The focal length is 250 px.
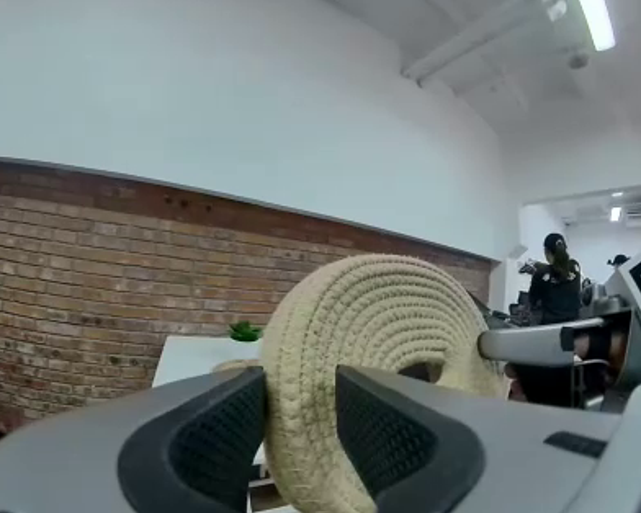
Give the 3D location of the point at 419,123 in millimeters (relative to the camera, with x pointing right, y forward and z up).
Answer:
(811, 1786, 1059)

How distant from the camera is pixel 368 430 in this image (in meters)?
0.088

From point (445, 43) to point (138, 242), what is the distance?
234.4 centimetres

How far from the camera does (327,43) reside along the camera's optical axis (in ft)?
4.371

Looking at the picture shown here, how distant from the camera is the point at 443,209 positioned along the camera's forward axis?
1.913 meters

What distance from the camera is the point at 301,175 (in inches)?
48.47

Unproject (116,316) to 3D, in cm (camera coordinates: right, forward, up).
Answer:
(-90.3, 89.0, -28.0)

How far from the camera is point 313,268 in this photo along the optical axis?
4.651 feet

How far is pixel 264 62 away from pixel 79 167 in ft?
3.469

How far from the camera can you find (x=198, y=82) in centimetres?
93.6

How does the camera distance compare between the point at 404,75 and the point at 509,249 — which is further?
the point at 509,249

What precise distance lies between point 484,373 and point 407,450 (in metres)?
0.172

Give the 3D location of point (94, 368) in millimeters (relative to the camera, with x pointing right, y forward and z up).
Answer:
(-1019, 820, -532)

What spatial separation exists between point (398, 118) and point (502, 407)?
1.979 m

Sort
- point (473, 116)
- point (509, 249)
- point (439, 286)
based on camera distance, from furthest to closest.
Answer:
point (509, 249)
point (473, 116)
point (439, 286)

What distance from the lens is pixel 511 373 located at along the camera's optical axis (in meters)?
0.204

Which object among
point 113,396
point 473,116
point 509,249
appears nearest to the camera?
point 113,396

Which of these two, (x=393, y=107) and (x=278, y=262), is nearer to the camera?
(x=278, y=262)

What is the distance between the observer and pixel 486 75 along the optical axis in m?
1.897

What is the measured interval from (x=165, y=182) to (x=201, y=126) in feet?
1.007

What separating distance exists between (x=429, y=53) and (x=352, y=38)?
597mm

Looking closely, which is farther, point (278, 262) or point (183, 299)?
point (278, 262)

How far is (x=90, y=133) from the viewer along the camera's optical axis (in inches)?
27.89
